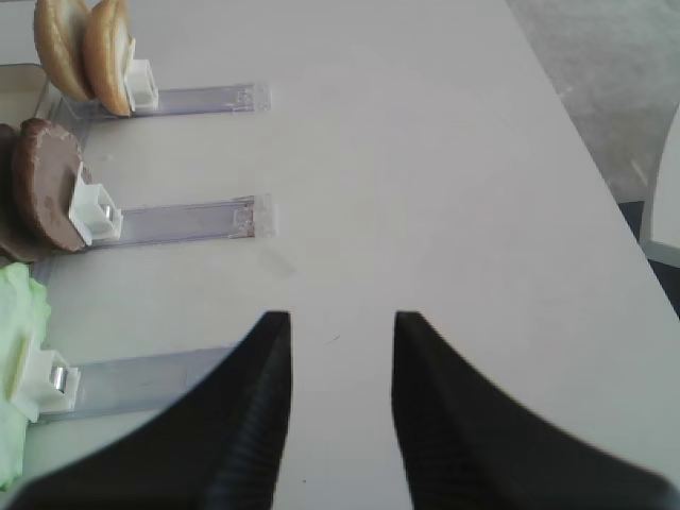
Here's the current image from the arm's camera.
Q1. How far back from the lens is point (305, 153), in centimetres? Tell me briefly.
A1. The range from the camera to point (305, 153) is 46 centimetres.

Q2. Can you estimate how far point (559, 287) is from the patties at (45, 186), in centimetres? Answer in a sentence.
A2. The segment joining the patties at (45, 186) and point (559, 287) has a length of 35 centimetres.

Q3. Point (153, 79) is how far from point (475, 177), in centimetres? Tell me briefly.
A3. The Euclidean distance from point (475, 177) to point (153, 79) measures 32 centimetres.

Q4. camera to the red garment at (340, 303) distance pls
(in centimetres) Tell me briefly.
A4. There isn't a red garment in this view.

